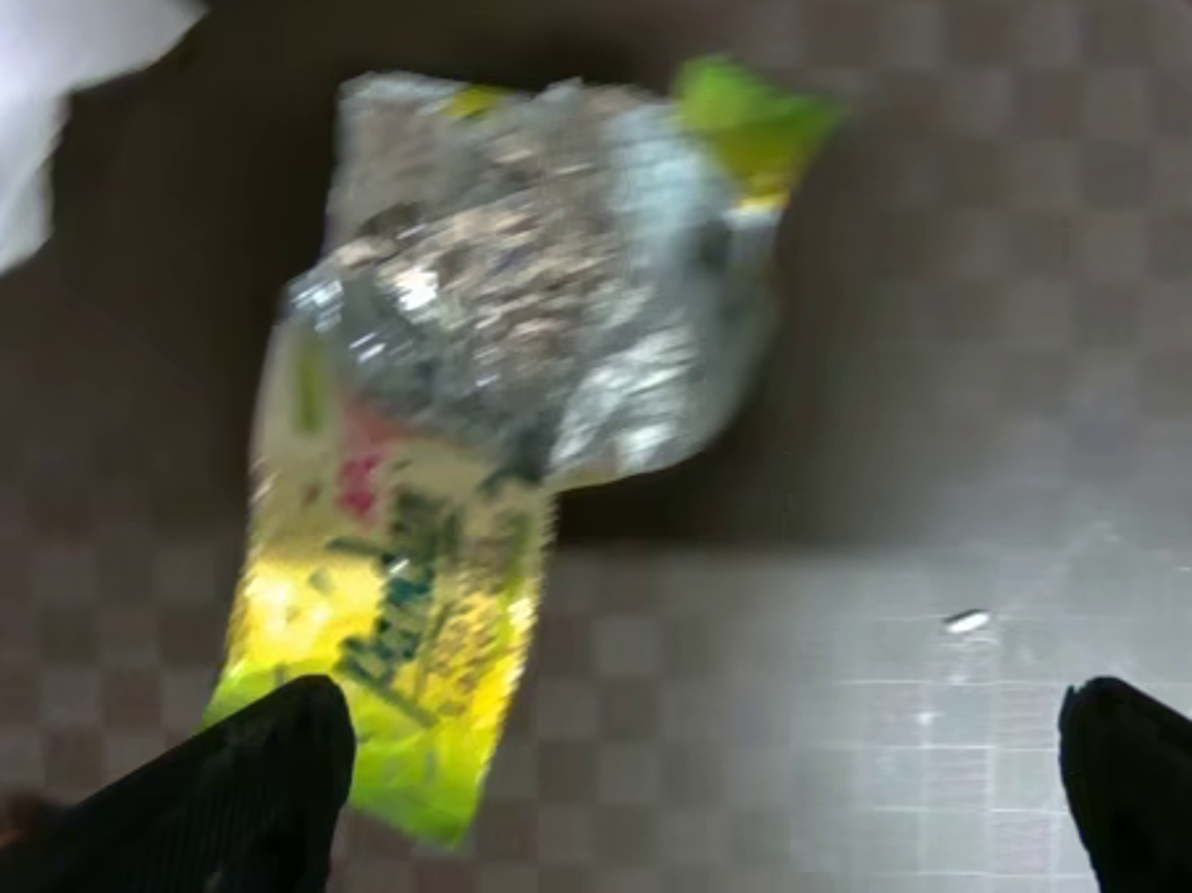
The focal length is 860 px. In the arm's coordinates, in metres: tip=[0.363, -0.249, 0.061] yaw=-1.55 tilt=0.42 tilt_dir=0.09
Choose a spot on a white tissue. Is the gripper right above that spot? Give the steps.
White tissue: at (3, 24)
Where the gripper would land: (717, 589)
Error right in the picture ≈ -0.122 m
Error up in the picture ≈ 0.098 m
Picture right, in the arm's axes = (cos(yaw), sin(yaw)) = (cos(-1.55), sin(-1.55)) = (0.021, -1.000)
Picture up, in the arm's axes = (-sin(yaw), cos(yaw)) = (1.000, 0.021)
Move = error right × picture right + error up × picture up = -0.122 × (0.021, -1.000) + 0.098 × (1.000, 0.021) = (0.095, 0.124) m
Goal = tip + move = (0.363, -0.249) + (0.095, 0.124) = (0.458, -0.125) m
Distance to move = √(0.095² + 0.124²) = 0.156 m
Lined up (within 0.02 m)? 0.156 ≥ 0.02, so no
